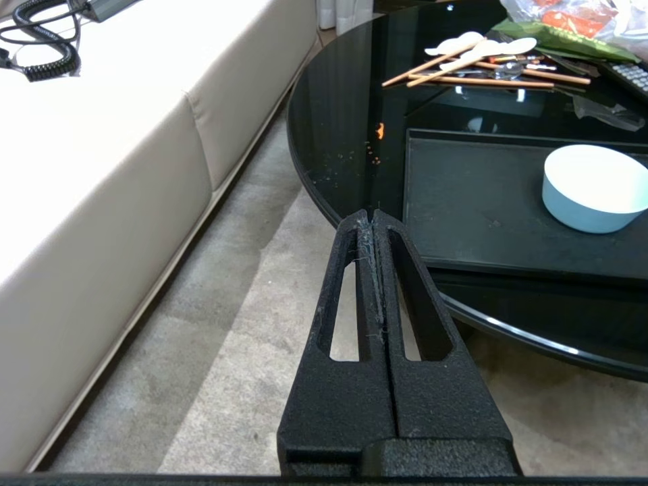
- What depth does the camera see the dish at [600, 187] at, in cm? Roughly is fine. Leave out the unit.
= 54
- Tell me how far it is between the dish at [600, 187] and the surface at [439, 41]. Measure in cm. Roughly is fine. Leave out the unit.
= 49
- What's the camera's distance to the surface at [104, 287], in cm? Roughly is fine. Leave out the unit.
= 71
